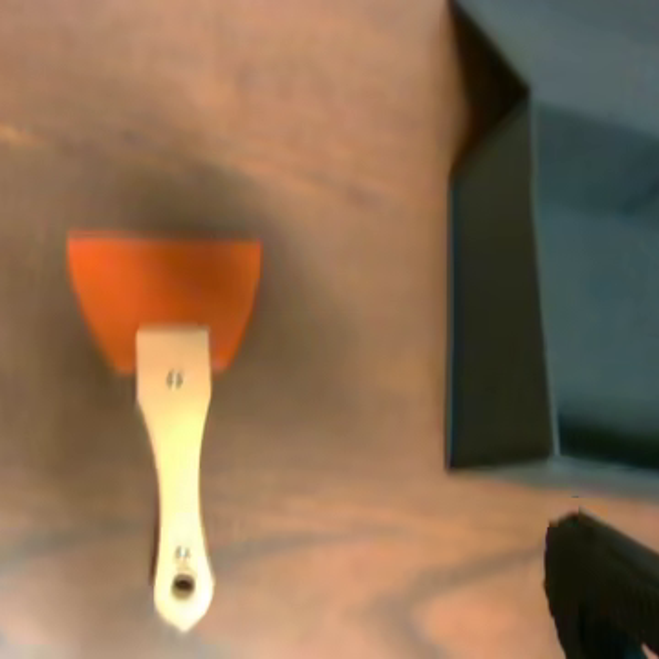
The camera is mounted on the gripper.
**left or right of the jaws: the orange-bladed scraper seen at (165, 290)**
Left

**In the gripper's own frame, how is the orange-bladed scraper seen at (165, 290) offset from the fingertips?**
4.6cm left, 3.8cm down and 20.0cm forward

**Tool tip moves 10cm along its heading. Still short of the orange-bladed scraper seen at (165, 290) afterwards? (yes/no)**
Yes

